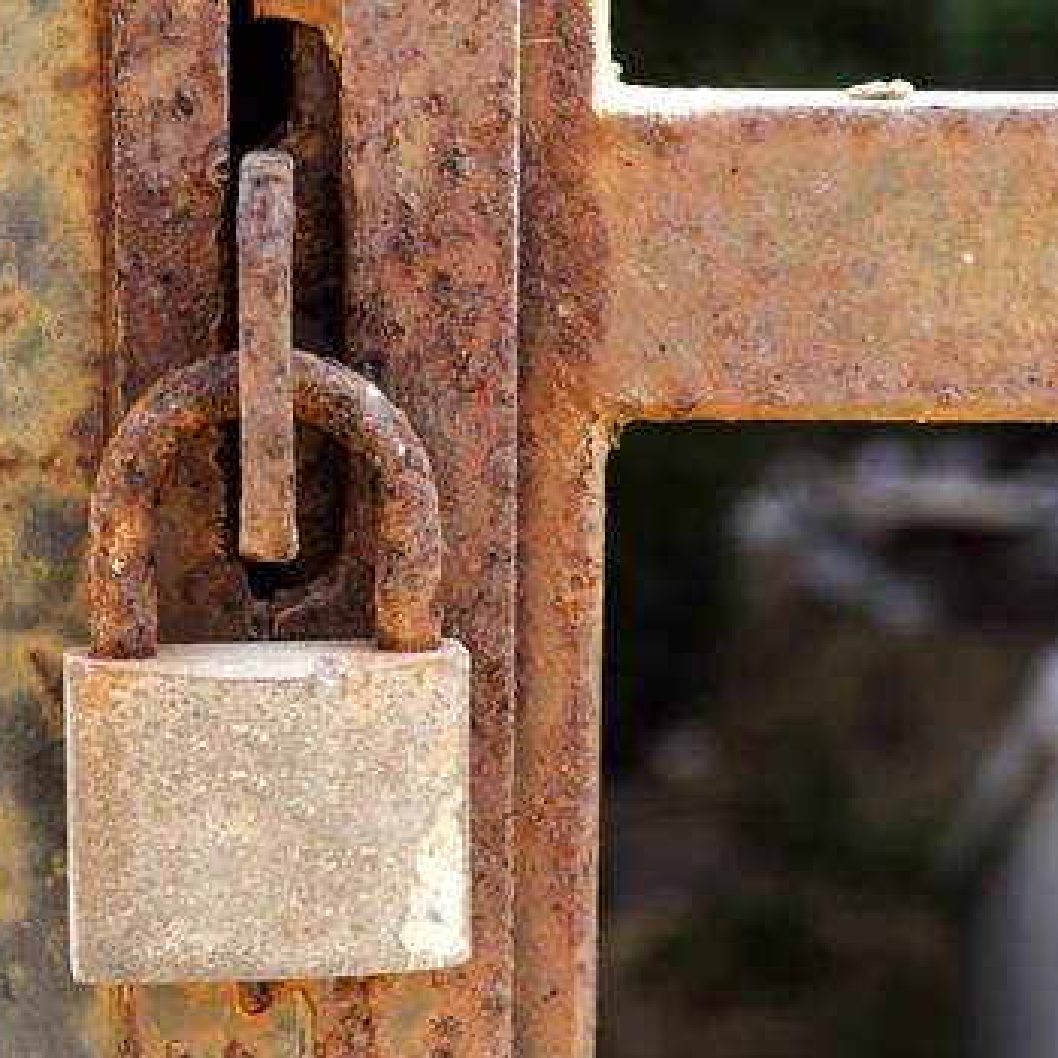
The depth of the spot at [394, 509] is 449mm.
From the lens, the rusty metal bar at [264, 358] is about 435mm away.
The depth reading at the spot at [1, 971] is 473mm.
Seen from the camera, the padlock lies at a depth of 437mm.
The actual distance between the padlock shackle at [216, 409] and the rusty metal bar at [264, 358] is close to 12mm.
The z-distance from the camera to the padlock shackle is 444mm.
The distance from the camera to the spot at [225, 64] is 453mm.
